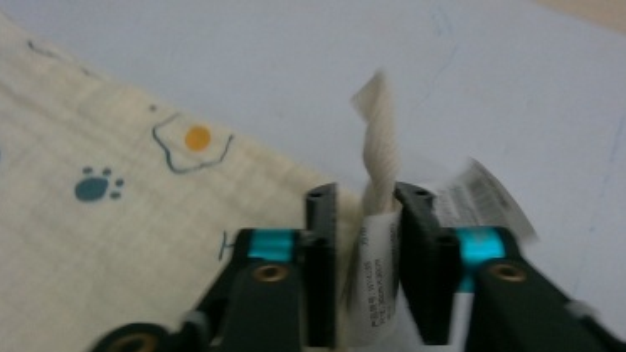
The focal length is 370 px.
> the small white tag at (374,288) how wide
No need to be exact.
10 millimeters
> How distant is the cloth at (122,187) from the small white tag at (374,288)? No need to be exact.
97 millimeters
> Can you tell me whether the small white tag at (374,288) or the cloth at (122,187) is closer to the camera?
The small white tag
